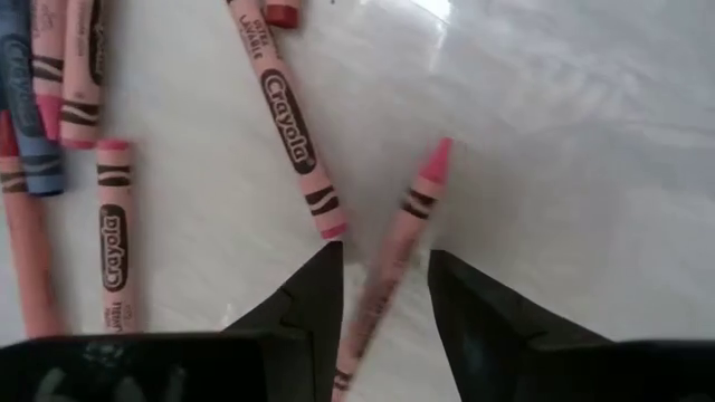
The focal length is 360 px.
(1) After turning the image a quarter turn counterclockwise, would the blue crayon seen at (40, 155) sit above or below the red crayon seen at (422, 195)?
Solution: below
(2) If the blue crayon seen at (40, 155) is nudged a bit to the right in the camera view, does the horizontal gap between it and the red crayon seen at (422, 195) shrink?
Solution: yes
